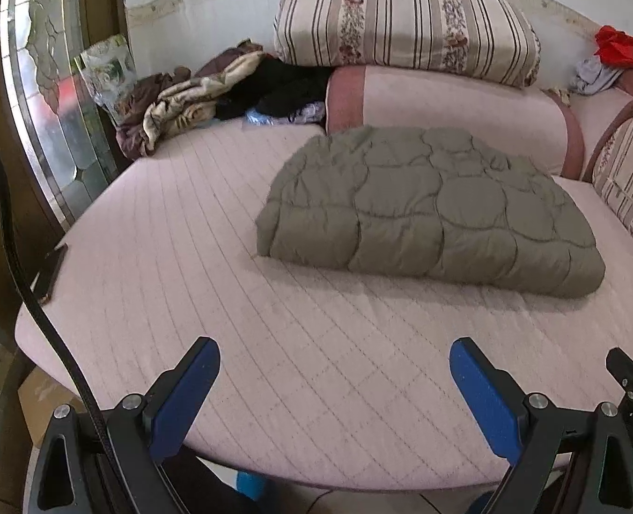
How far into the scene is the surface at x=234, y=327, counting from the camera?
30.4 centimetres
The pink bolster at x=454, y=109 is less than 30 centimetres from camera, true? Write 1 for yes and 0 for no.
0
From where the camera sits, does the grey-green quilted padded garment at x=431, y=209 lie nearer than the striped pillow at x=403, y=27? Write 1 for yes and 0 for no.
1
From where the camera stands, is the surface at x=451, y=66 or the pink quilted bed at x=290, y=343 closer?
the pink quilted bed at x=290, y=343
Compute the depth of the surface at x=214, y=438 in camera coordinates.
22.4 centimetres
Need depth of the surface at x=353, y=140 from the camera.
44.4 centimetres
